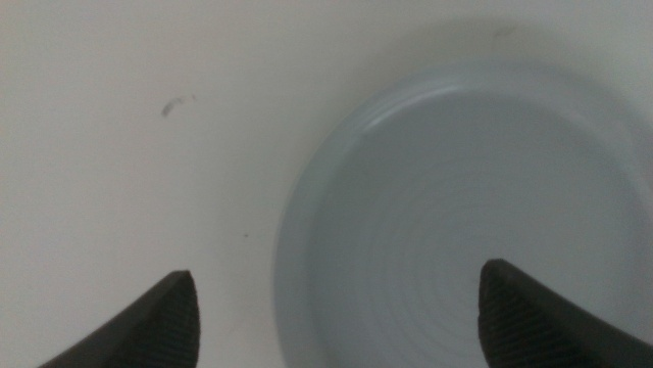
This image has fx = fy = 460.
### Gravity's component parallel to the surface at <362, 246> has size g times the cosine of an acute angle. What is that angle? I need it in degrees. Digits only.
89

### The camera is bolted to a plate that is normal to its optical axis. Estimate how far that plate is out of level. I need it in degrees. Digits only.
4

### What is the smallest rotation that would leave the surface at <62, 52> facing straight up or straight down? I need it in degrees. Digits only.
0

